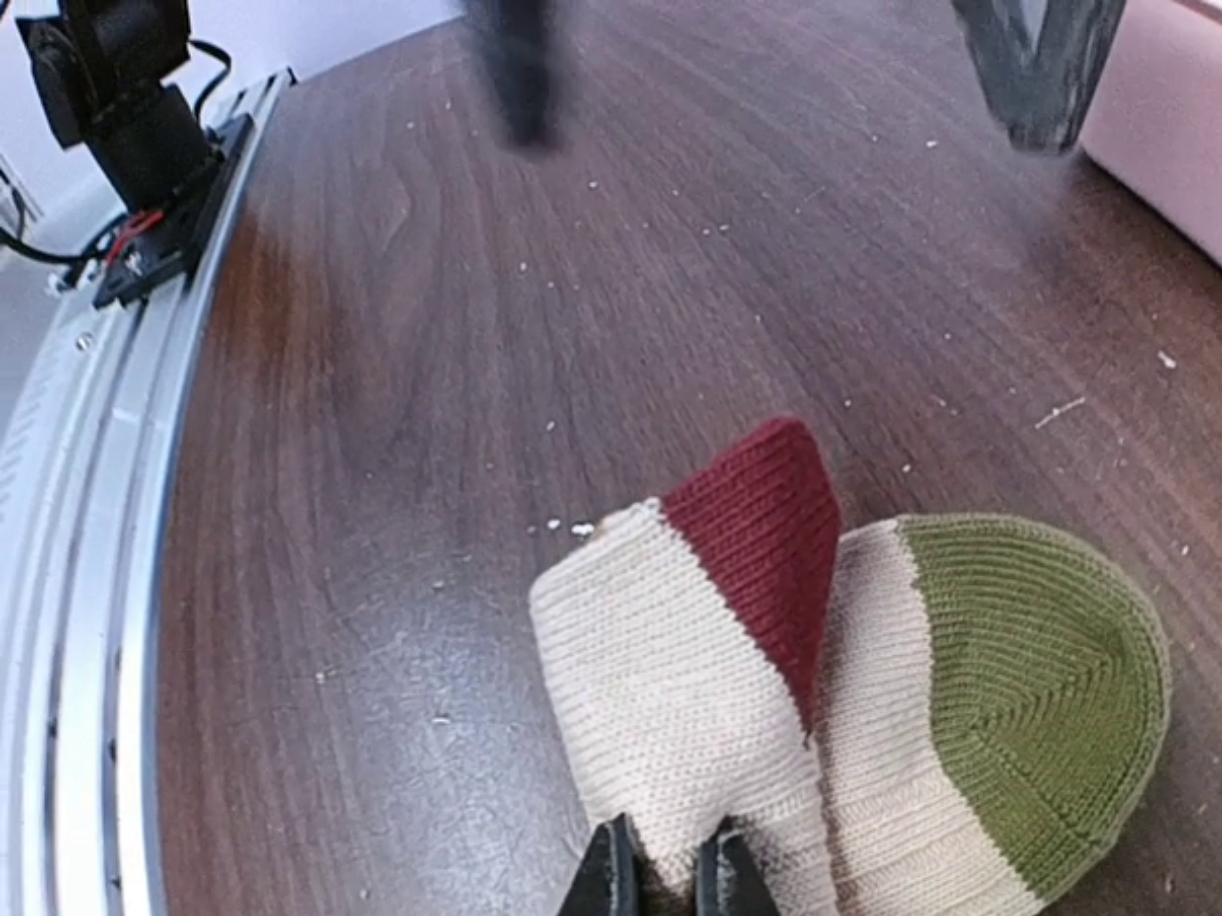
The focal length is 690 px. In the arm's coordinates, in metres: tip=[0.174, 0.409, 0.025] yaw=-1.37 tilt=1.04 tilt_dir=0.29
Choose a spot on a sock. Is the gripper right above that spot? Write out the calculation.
Sock: pixel (681, 623)
Spot straight below the gripper: (669, 850)
Error right in the image ~ 0.006 m
Error up in the image ~ 0.028 m
Image right, in the arm's axes = (cos(yaw), sin(yaw)) = (cos(-1.37), sin(-1.37)) = (0.199, -0.980)
Image up, in the arm's axes = (-sin(yaw), cos(yaw)) = (0.980, 0.199)
Move = error right * image right + error up * image up = 0.006 * (0.199, -0.980) + 0.028 * (0.980, 0.199) = (0.029, 0.000) m
New position = tip + move = (0.174, 0.409) + (0.029, 0.000) = (0.203, 0.409) m
Length of the move = sqrt(0.029**2 + 0.000**2) = 0.029 m
Lined up (within 0.02 m)? 0.029 >= 0.02, so no
